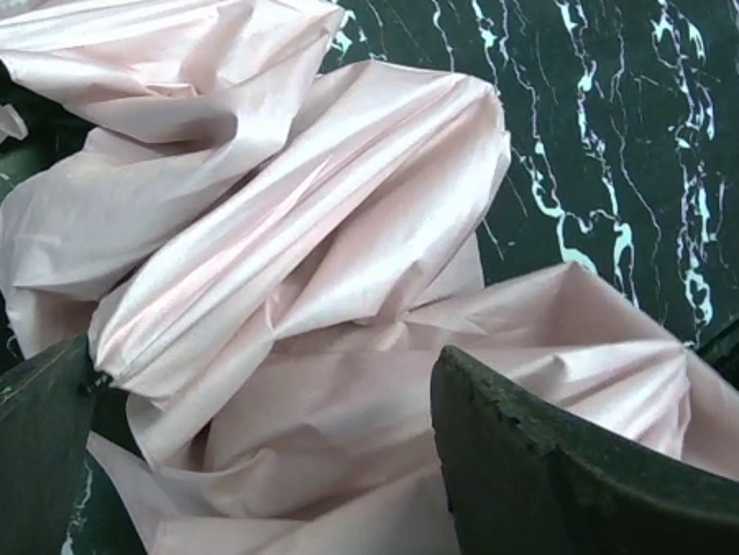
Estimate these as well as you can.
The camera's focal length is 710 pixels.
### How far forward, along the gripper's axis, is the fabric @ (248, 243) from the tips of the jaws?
23 mm.

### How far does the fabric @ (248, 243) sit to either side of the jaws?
Left by 2 mm.

